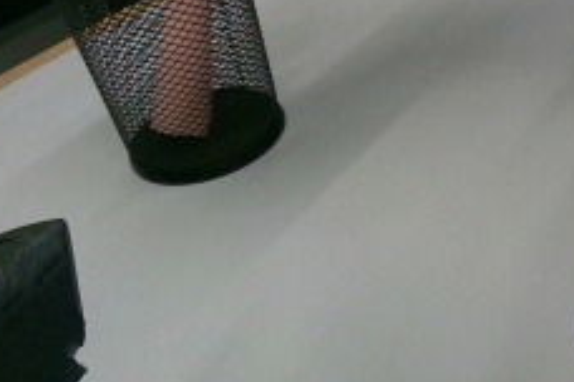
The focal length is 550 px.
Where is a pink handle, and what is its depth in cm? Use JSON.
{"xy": [182, 96], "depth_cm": 25.0}
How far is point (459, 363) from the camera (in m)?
0.160
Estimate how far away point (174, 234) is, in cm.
23.4
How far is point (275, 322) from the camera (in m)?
0.186
